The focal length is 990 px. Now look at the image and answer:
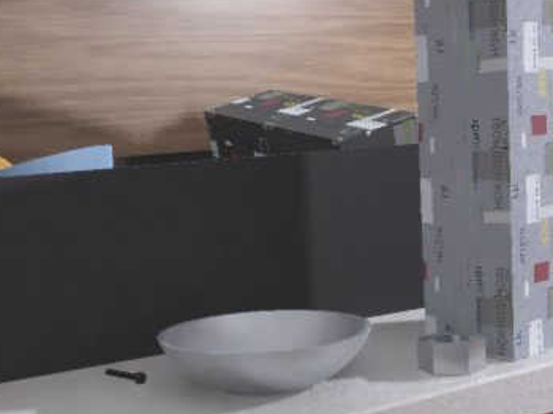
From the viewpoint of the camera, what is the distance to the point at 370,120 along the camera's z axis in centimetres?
74.7

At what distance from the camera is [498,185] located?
552 mm

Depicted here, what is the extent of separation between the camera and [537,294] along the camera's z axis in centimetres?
56.6

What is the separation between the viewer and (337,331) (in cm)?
56.4

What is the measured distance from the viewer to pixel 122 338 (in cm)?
60.9

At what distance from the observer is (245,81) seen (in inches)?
58.30

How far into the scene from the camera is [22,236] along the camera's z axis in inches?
22.61

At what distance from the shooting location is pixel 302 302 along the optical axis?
676 millimetres
